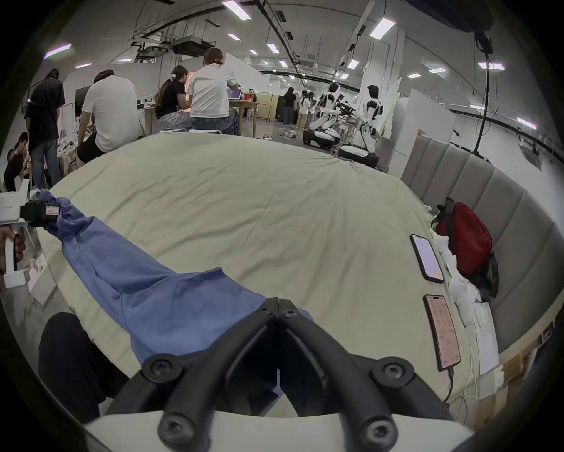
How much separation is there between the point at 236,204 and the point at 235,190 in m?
0.07

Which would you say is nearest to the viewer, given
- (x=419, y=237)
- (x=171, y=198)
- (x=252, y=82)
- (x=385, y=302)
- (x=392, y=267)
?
(x=385, y=302)

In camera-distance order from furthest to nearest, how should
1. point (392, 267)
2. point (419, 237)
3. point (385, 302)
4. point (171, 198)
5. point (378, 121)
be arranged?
1. point (378, 121)
2. point (419, 237)
3. point (171, 198)
4. point (392, 267)
5. point (385, 302)

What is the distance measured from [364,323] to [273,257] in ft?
0.59

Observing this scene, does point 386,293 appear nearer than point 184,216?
Yes

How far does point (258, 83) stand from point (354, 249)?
8082 mm

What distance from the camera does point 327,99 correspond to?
265.5cm

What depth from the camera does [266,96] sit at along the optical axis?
571.3cm

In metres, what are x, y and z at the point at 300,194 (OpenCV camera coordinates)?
(0.052, -0.090, 0.459)

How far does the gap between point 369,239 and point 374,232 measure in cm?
4.0

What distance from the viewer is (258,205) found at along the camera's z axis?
380 millimetres

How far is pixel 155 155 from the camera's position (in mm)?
575

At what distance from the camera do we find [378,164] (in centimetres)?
293.8

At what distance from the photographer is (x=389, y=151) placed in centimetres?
245.8

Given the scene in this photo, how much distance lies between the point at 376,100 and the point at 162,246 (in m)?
3.11

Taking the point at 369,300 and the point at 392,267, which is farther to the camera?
the point at 392,267

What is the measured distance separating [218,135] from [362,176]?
90.9cm

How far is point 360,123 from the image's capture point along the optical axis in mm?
2284

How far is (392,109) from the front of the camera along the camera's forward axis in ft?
7.61

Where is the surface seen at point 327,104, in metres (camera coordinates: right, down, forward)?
(0.930, -2.466, 2.734)

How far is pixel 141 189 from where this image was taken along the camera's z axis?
1.175ft

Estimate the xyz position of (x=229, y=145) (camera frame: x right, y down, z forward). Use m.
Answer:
(-0.269, -0.413, 0.770)

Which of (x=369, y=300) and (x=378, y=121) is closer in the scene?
(x=369, y=300)
